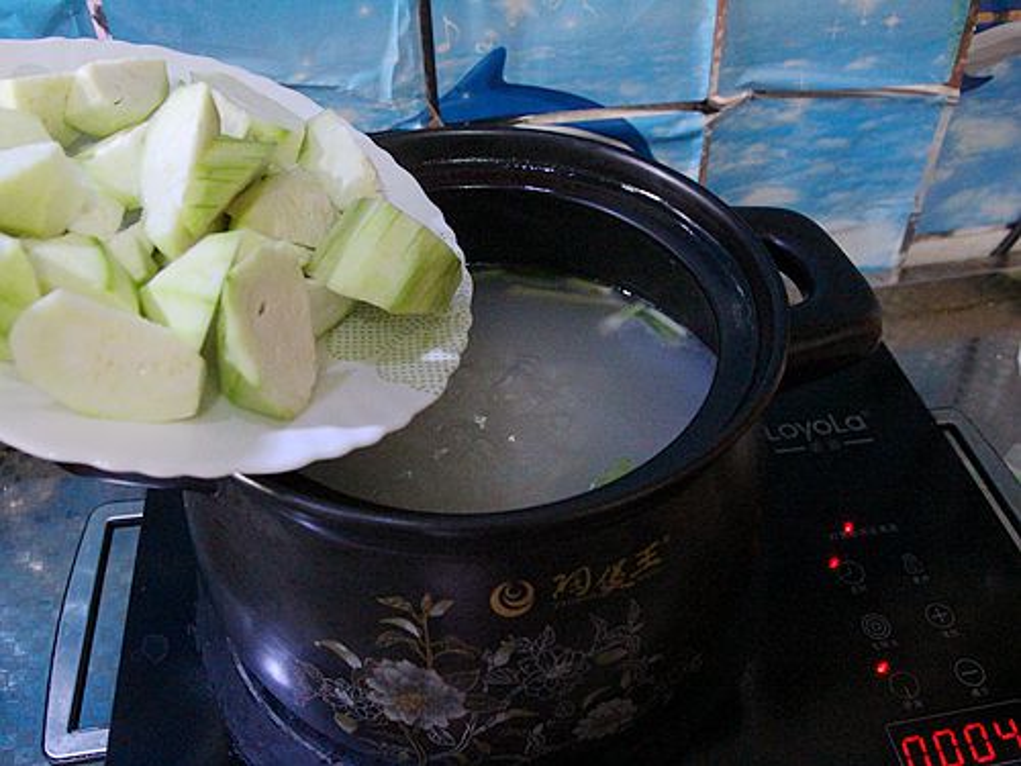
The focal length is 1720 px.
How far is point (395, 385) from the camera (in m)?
0.694
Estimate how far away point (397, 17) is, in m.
0.901
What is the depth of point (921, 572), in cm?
86.3
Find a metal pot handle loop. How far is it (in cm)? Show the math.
Position in the image: (823, 291)
Opposite edges: (781, 209), (848, 362)
Apparent size = √((848 − 781)² + (362 − 209)²) = 167 px
Real size ≈ 7.5 cm
Depth = focal length × real size / apparent size = 1720 × 7.5 / 167 = 77.2 cm
